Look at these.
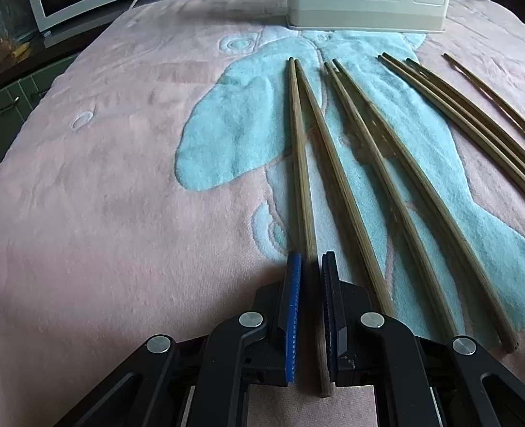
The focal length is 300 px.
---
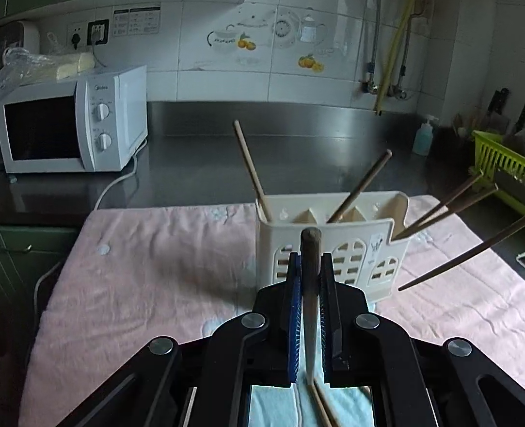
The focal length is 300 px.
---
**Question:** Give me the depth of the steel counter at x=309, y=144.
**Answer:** about 102 centimeters

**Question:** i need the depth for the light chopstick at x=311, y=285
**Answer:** about 12 centimeters

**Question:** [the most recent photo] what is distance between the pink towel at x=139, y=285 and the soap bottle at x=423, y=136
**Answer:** about 105 centimeters

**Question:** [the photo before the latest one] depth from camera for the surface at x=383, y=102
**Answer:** about 19 centimeters

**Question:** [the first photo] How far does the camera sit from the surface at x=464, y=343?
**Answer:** about 6 centimeters

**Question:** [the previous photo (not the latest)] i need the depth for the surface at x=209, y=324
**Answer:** about 12 centimeters

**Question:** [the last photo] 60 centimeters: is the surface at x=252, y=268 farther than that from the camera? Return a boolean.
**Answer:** false

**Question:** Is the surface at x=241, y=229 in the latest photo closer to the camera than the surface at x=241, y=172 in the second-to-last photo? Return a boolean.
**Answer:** false

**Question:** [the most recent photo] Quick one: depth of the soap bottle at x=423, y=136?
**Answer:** about 99 centimeters

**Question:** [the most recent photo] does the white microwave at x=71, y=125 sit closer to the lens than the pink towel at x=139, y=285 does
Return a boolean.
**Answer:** false

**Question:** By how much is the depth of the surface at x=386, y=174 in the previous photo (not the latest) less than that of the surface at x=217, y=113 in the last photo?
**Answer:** 86 centimeters

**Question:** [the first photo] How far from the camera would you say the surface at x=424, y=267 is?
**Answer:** about 12 centimeters

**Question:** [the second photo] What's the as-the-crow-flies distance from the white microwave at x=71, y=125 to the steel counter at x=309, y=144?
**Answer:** about 77 centimeters

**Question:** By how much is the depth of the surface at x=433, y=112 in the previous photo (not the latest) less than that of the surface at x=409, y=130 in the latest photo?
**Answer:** 94 centimeters

